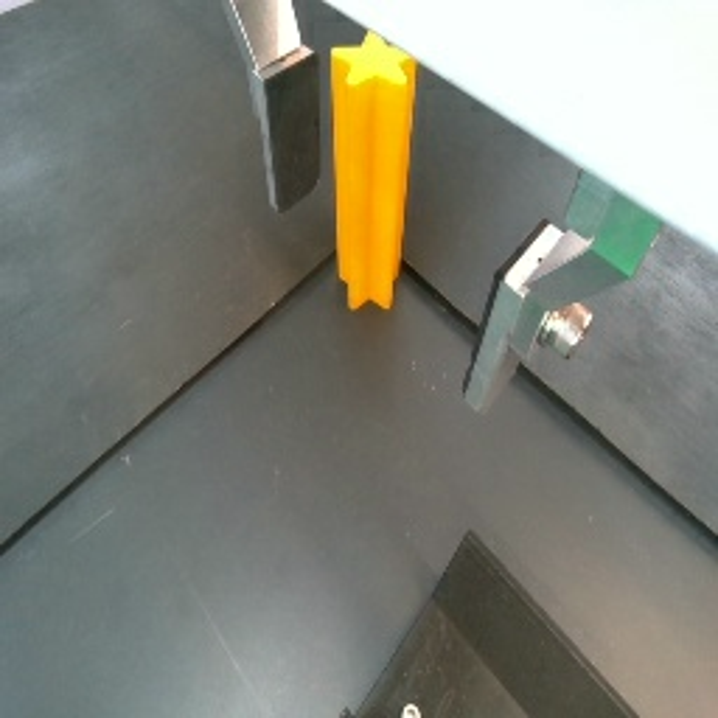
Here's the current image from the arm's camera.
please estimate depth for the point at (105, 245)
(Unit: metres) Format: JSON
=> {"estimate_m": 0.303}
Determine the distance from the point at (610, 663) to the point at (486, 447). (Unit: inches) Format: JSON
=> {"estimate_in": 4.7}
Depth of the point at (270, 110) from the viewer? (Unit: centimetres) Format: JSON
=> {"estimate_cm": 14.0}
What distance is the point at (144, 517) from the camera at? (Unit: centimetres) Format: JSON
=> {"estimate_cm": 29.6}
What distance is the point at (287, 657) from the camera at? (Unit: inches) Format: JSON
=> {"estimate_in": 10.1}
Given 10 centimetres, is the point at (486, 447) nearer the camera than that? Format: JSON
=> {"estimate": false}
